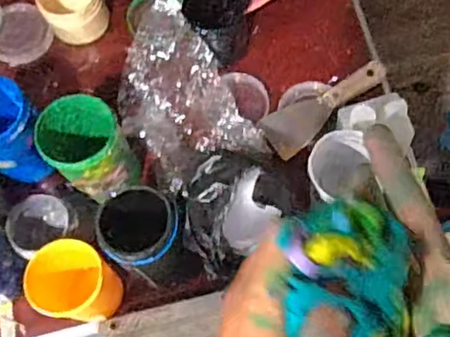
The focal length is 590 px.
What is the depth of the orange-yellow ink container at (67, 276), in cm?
73.8
